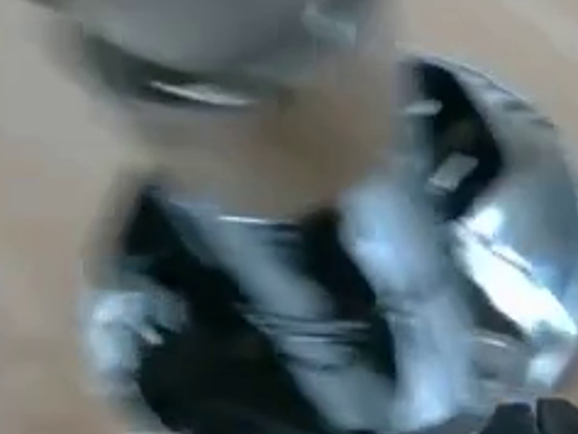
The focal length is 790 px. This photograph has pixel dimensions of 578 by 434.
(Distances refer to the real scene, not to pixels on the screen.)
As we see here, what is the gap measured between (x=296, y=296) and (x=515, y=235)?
1.61 inches

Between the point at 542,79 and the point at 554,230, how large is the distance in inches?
2.08

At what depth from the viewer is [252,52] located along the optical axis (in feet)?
0.301

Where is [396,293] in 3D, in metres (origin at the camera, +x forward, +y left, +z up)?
(0.134, -0.018, -0.013)

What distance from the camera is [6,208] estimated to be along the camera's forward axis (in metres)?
0.200

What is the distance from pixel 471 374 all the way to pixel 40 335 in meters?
0.092

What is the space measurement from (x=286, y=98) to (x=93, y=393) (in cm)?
9.1

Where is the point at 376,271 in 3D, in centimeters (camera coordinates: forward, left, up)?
(13.3, -1.5, -0.9)

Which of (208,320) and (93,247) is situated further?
(93,247)

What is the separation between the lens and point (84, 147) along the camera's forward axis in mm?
204

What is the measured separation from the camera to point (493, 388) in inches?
5.20

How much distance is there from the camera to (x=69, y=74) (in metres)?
0.220

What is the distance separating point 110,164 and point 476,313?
0.099 metres

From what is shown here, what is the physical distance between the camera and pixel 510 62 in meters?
0.186

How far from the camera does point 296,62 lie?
0.095 meters

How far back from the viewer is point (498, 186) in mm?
144

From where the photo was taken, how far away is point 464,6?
0.200 meters

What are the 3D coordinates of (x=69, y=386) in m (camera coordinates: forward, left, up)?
(0.168, 0.042, -0.034)

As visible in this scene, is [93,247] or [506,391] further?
[93,247]

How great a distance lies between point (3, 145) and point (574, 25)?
0.454 ft
